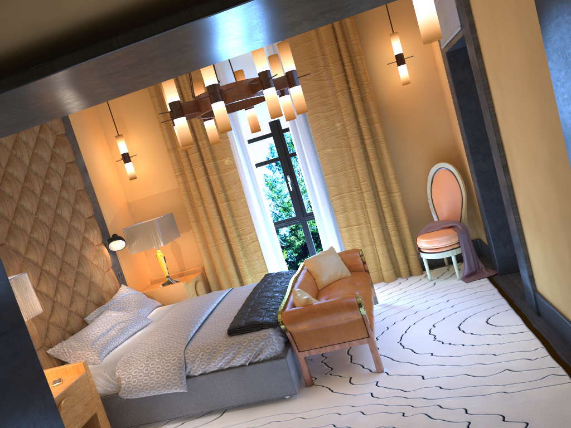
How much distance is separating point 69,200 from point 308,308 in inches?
109

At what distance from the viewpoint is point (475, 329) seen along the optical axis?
3.78 meters

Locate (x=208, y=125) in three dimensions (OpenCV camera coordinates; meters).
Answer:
(-0.64, -0.83, 4.14)

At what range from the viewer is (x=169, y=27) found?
140cm

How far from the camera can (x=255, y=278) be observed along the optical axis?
5864 millimetres

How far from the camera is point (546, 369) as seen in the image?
9.77 ft

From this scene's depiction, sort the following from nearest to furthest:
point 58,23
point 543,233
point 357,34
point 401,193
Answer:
point 58,23 → point 543,233 → point 357,34 → point 401,193

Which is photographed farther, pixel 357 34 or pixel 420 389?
pixel 357 34

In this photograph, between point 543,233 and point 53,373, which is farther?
point 53,373

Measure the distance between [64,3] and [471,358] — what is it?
317 cm

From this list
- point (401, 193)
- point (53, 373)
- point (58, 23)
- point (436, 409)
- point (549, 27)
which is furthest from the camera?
point (401, 193)

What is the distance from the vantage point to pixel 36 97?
1684 mm

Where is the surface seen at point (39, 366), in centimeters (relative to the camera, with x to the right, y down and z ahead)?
(-117, 68, 235)

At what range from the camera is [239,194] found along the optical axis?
569cm

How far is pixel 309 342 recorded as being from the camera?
11.8ft

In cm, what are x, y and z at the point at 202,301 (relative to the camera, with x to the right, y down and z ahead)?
(-78, 72, 463)

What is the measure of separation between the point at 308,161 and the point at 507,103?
2.60 metres

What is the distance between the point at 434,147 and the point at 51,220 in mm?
3950

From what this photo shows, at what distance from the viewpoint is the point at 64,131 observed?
510 centimetres

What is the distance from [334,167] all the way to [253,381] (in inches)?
107

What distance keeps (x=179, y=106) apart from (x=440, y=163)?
2.99 meters

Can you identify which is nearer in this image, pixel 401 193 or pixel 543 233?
pixel 543 233

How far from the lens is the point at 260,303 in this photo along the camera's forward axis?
158 inches
